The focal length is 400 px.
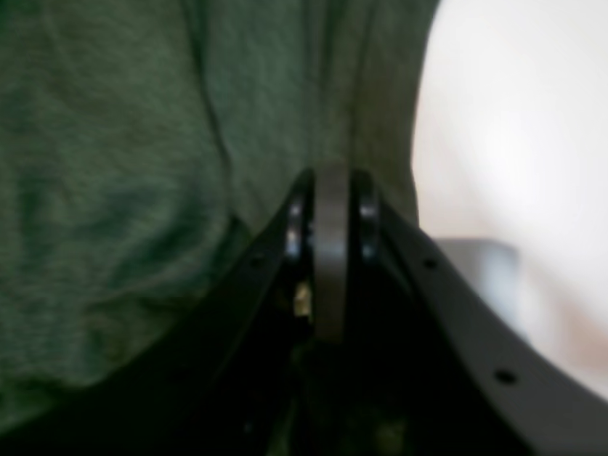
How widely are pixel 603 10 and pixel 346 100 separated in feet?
0.252

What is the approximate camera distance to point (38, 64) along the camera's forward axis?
0.161 m

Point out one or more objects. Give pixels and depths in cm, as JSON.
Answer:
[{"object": "t-shirt", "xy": [56, 152], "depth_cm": 16.1}]

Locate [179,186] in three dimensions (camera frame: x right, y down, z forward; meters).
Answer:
(-0.043, -0.015, 0.145)

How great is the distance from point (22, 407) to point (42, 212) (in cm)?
7.7

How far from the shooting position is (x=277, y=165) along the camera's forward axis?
13.0 cm

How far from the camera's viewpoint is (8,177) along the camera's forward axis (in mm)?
165

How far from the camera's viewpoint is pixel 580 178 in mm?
112

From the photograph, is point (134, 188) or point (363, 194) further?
point (134, 188)

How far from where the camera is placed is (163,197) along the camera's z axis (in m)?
0.147

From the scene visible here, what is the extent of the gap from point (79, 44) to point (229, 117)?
0.068 meters

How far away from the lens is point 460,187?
0.401 feet

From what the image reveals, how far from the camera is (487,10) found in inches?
4.46

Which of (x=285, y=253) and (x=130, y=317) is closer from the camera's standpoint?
(x=285, y=253)

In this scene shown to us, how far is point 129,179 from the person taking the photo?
0.492ft

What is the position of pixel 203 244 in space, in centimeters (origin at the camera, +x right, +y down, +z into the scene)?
(-3.5, 0.6, 14.4)

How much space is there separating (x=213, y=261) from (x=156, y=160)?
0.041 metres
